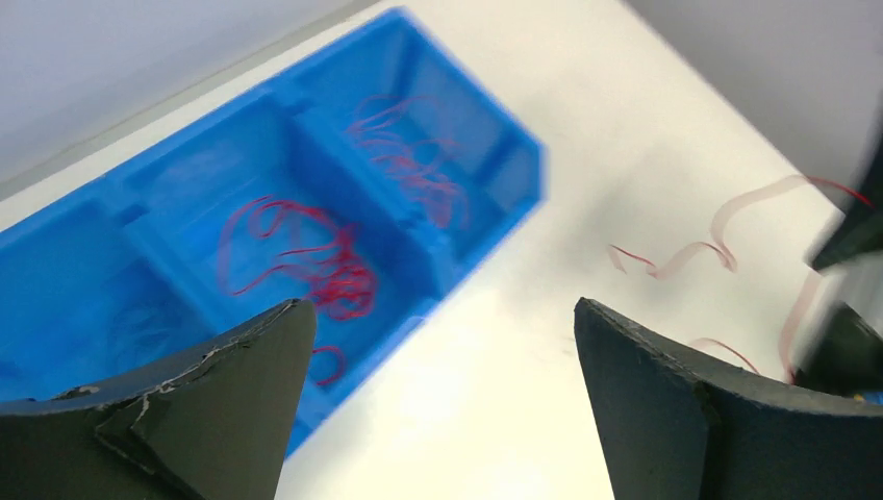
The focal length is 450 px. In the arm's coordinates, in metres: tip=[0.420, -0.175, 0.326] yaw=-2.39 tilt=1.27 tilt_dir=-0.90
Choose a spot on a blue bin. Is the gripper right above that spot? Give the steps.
Blue bin: pixel (115, 259)
Going straight down, the gripper lands at: (362, 389)
Gap right in the picture: about -0.218 m
Gap up in the picture: about 0.096 m
Picture right, in the arm's axes = (cos(yaw), sin(yaw)) = (cos(-2.39), sin(-2.39)) = (-0.731, -0.683)
Picture up, in the arm's axes = (-sin(yaw), cos(yaw)) = (0.683, -0.731)
Move = gap right * picture right + gap up * picture up = -0.218 * (-0.731, -0.683) + 0.096 * (0.683, -0.731) = (0.225, 0.079) m
Target = tip + move = (0.420, -0.175) + (0.225, 0.079) = (0.645, -0.096) m
Distance to move = sqrt(0.225^2 + 0.079^2) = 0.238 m
Lined up (within 0.02 m)? 0.238 >= 0.02, so no
